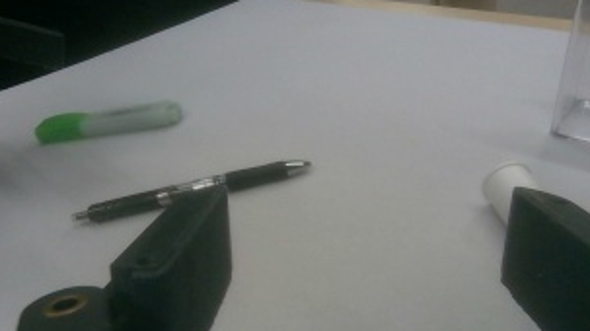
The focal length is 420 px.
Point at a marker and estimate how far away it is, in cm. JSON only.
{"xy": [108, 121], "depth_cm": 35.0}
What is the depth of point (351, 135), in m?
0.308
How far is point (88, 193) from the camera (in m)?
0.289
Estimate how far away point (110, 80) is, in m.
0.451
